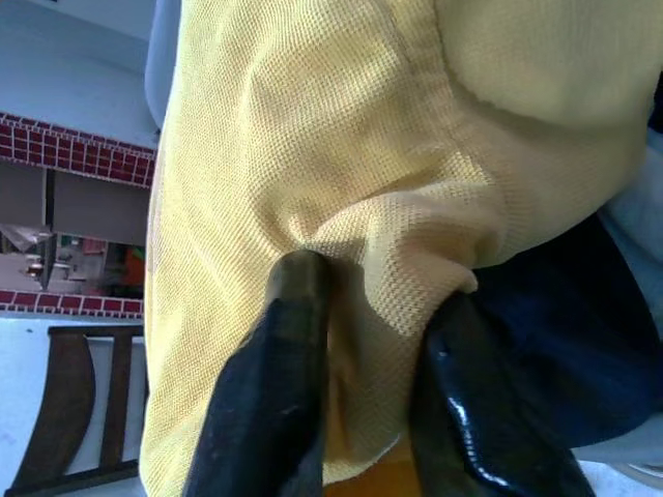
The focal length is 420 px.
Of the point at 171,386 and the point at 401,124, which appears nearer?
the point at 401,124

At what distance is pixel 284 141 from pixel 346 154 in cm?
1.5

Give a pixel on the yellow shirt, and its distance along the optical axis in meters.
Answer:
(342, 155), 0.094 meters

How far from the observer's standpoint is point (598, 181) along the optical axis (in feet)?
0.373

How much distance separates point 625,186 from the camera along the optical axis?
0.129 metres

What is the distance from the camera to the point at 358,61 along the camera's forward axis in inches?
3.44

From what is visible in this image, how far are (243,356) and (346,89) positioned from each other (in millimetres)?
59

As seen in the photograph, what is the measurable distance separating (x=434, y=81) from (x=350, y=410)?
69 mm

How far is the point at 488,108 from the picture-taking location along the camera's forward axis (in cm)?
9.5

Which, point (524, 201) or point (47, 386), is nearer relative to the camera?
point (524, 201)

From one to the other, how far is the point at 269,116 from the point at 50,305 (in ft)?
4.013

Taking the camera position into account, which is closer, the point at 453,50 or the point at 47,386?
the point at 453,50

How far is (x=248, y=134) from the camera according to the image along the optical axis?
0.343 ft

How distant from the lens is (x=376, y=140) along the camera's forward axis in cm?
9.1

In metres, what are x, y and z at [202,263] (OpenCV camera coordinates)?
(-0.041, 0.005, 0.130)

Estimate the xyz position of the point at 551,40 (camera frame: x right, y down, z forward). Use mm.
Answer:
(47, -45, 91)

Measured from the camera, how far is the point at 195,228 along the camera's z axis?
13.5 centimetres

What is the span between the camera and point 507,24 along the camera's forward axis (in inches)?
3.43
